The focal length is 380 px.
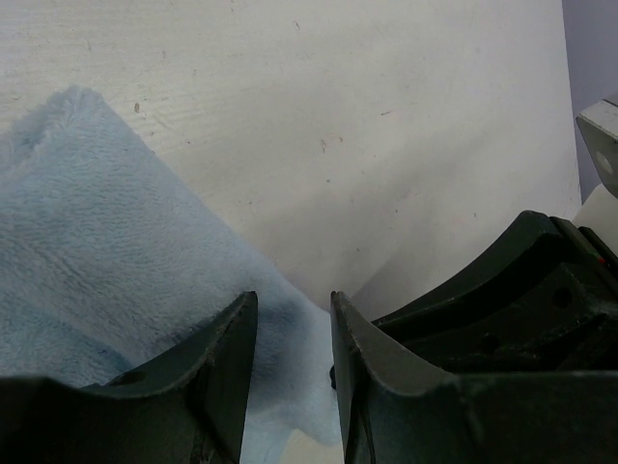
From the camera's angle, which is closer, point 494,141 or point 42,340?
point 42,340

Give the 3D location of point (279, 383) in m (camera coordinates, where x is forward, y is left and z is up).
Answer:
(0.158, 0.015, -0.062)

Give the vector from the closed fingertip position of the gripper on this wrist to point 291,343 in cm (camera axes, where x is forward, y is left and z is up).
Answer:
(1.3, 0.2, -2.2)

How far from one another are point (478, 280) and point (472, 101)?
22.1 cm

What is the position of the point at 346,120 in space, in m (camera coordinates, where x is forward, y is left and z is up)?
(0.228, -0.019, 0.070)

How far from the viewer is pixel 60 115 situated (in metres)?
0.132

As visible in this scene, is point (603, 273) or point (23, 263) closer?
point (23, 263)

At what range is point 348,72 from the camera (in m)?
0.228

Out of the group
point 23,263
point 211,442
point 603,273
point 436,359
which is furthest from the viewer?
point 436,359

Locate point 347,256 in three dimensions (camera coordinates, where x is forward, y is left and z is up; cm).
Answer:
(23.1, -1.9, -1.3)

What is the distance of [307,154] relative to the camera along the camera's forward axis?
20.9cm

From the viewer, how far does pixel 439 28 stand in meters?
0.293

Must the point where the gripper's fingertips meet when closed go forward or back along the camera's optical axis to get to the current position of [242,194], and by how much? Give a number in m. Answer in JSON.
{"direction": "forward", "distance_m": 0.035}

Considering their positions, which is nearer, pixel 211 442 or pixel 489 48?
pixel 211 442

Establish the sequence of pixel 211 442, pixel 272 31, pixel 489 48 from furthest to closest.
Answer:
pixel 489 48
pixel 272 31
pixel 211 442

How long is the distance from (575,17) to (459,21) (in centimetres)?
32.8

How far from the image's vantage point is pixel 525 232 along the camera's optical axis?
16.2 cm

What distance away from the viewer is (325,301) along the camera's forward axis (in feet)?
0.725

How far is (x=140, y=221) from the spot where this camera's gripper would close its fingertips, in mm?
63

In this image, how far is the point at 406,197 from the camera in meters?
0.269

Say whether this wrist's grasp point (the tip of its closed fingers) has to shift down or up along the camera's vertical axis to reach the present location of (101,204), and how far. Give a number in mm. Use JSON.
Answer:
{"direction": "up", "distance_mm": 35}

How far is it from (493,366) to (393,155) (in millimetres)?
156

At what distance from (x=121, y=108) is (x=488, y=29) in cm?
33.9

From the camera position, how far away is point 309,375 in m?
0.166

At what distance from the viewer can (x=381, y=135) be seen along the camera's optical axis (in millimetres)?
250

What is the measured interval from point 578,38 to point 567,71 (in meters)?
0.064

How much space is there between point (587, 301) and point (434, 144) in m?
0.190
